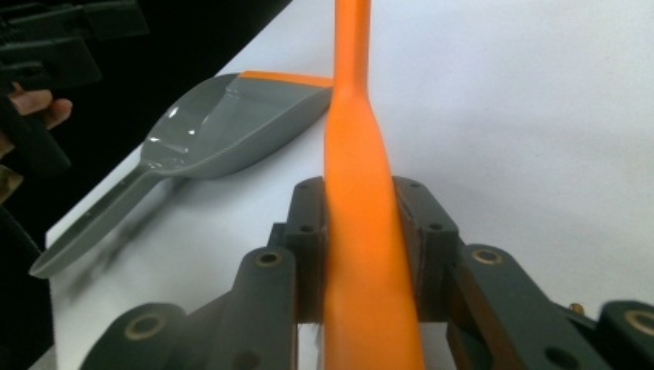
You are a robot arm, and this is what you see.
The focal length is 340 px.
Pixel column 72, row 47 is 12.3 cm above the table.
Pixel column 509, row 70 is 0.0 cm above the table.
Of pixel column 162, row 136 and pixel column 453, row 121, pixel column 162, row 136 is higher.
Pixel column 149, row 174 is 3.3 cm above the table.
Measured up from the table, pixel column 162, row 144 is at 2.8 cm.
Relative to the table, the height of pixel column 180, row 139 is 1.7 cm.
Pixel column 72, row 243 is 3.7 cm above the table.
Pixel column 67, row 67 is 11.8 cm above the table.
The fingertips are 5.0 cm off the table.
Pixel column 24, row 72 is 12.7 cm above the table.
